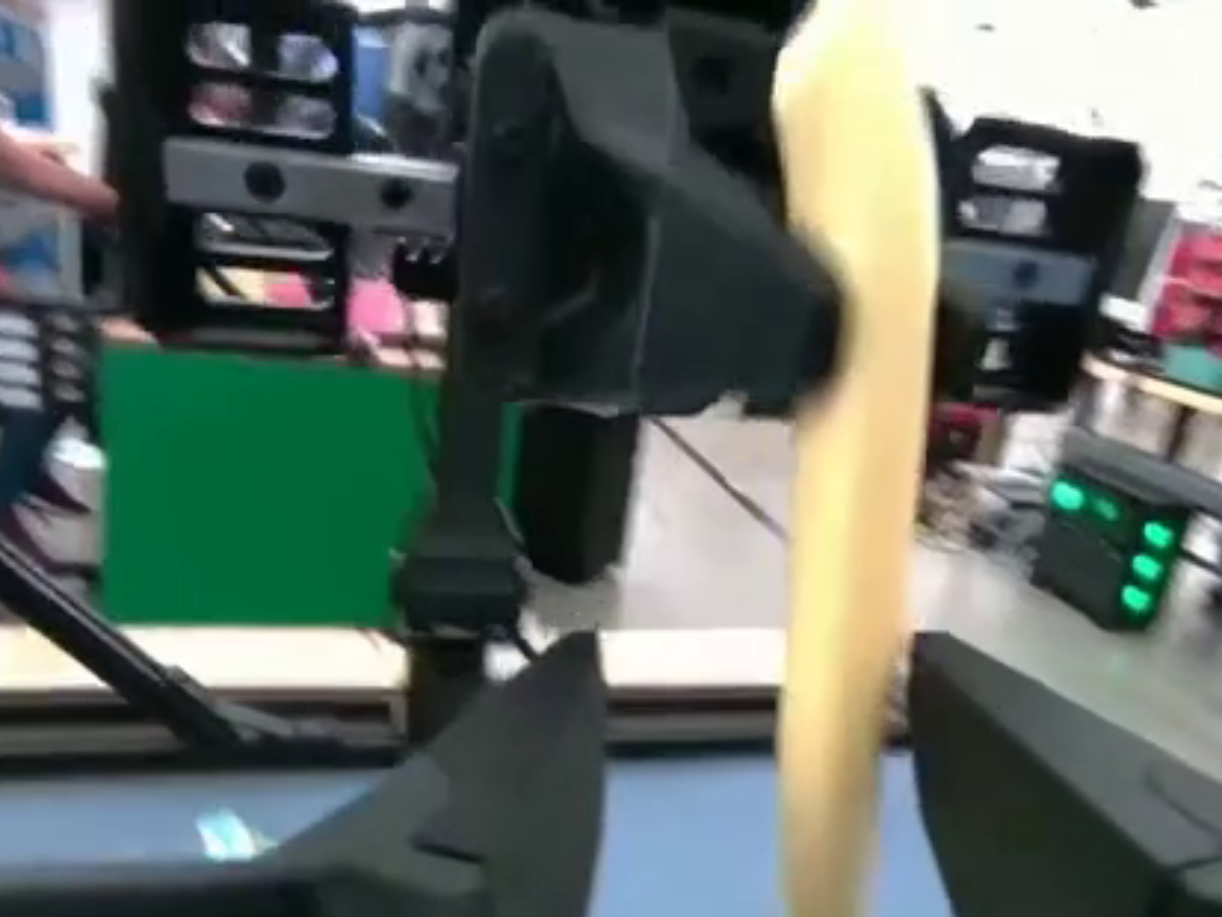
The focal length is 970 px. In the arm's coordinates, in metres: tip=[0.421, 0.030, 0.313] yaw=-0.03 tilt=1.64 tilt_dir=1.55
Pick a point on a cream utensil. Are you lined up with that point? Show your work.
Cream utensil: at (859, 504)
Spot straight below the gripper: (752, 687)
Offset right in the image ≈ 0.008 m
Offset up in the image ≈ -0.001 m
Image right, in the arm's axes = (cos(yaw), sin(yaw)) = (cos(-0.03), sin(-0.03)) = (1.000, -0.030)
Image up, in the arm's axes = (-sin(yaw), cos(yaw)) = (0.030, 1.000)
Move = offset right × image right + offset up × image up = 0.008 × (1.000, -0.030) + (-0.001) × (0.030, 1.000) = (0.008, -0.001) m
New position = tip + move = (0.421, 0.030) + (0.008, -0.001) = (0.429, 0.029) m
Distance to move = √(0.008² + (-0.001)²) = 0.008 m
Lined up (within 0.02 m)? 0.008 < 0.02, so yes
